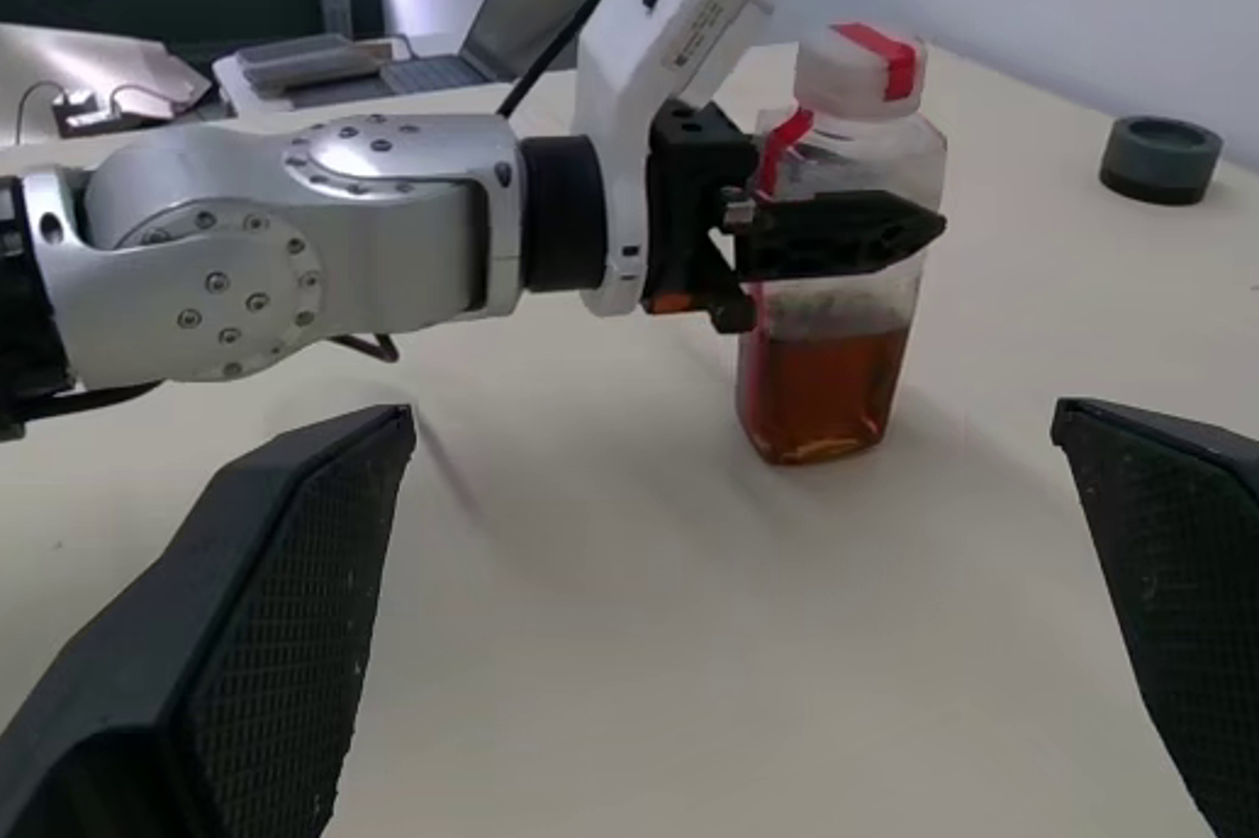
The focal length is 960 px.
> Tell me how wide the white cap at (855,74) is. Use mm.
~43 mm.
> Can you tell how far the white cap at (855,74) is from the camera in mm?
~306 mm.
